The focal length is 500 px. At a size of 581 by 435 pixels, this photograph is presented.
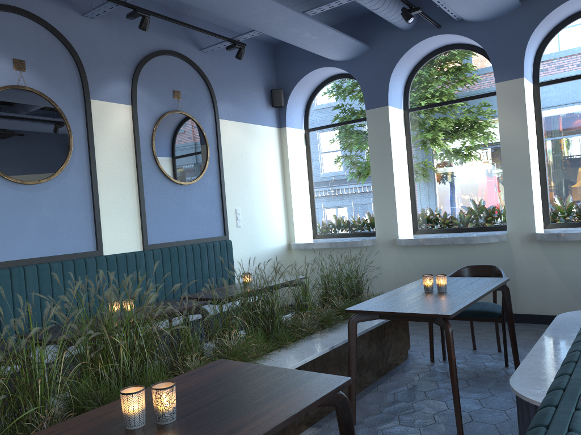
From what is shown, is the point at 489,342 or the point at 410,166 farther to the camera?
the point at 410,166

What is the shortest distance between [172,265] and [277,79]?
3354 mm

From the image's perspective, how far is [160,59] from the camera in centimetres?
563

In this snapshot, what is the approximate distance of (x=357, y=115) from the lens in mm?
7181

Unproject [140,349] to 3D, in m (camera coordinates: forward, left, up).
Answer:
(2.63, 0.78, -0.69)

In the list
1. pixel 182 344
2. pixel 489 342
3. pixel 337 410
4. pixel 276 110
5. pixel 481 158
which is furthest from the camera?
pixel 276 110

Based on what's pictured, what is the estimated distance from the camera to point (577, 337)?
157cm

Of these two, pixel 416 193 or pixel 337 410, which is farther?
pixel 416 193

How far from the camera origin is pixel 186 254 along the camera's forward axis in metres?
5.67

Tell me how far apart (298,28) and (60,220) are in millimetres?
3113

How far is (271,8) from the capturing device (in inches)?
193

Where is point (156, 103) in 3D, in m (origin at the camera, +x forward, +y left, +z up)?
(5.55, 1.48, 1.26)

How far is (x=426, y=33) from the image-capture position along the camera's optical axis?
6.03 m

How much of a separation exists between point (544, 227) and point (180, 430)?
5.40m

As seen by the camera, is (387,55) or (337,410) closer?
(337,410)

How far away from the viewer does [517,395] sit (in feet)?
8.04

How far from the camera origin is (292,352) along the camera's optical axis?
340cm

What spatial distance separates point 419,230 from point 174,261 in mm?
3238

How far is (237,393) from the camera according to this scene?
185 centimetres

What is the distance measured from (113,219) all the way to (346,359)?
2754 mm

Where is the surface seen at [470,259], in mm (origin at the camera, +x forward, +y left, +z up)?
(5866, -2100, -493)

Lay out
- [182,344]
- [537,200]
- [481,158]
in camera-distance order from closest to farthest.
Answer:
1. [182,344]
2. [537,200]
3. [481,158]

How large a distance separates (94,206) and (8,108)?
1.12 metres
